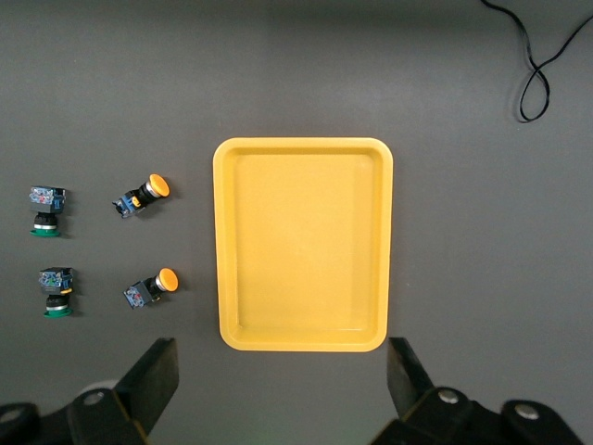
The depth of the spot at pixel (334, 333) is 594 mm.
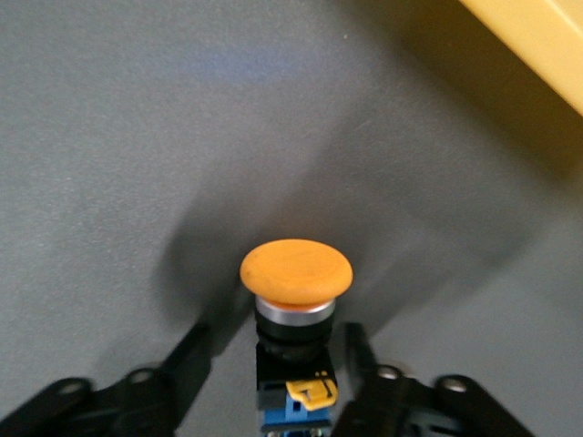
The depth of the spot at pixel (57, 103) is 115 mm.
